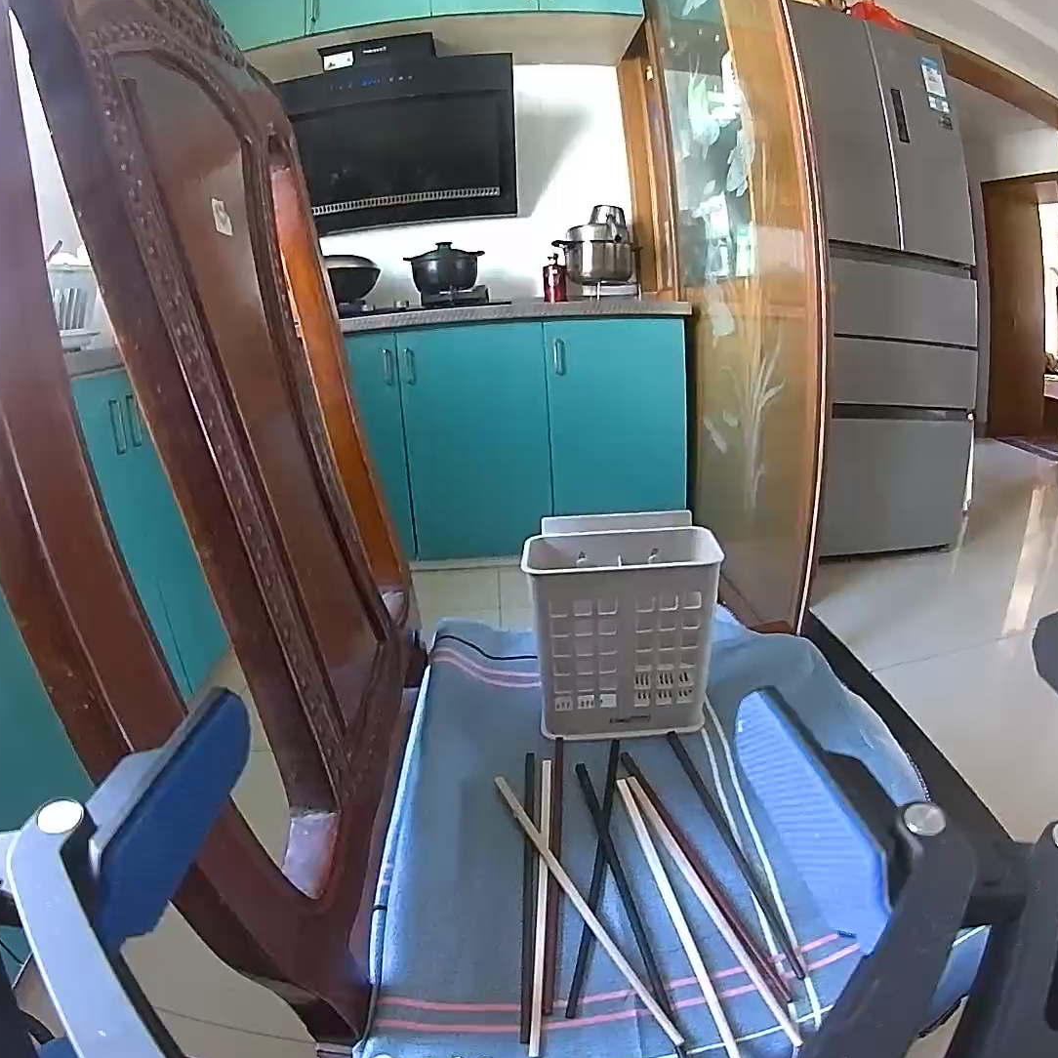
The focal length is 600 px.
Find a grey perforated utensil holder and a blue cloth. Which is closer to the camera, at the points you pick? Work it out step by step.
Grey perforated utensil holder: at (621, 633), depth ≈ 41.8 cm
Blue cloth: at (459, 873), depth ≈ 32.7 cm
Comparison: 32.7 < 41.8
Closer: blue cloth
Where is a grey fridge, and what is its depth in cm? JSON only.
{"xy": [896, 286], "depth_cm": 138.1}
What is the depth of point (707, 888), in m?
0.293
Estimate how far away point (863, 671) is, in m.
1.139
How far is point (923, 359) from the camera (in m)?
1.447
